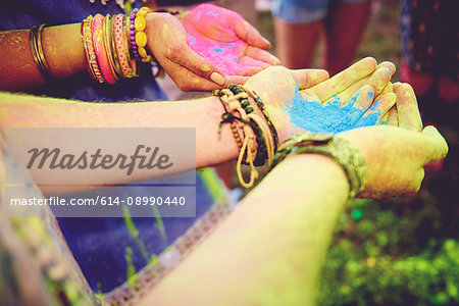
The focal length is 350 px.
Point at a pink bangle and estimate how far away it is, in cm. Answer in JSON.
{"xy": [101, 49], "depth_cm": 34.5}
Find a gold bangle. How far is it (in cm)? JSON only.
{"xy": [108, 45], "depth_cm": 34.6}
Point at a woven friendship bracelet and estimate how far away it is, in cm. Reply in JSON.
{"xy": [246, 131], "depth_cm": 30.3}
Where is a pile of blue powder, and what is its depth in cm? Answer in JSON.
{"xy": [328, 115], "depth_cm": 34.6}
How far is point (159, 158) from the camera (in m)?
0.312
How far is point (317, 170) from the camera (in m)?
0.242
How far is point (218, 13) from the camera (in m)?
0.409
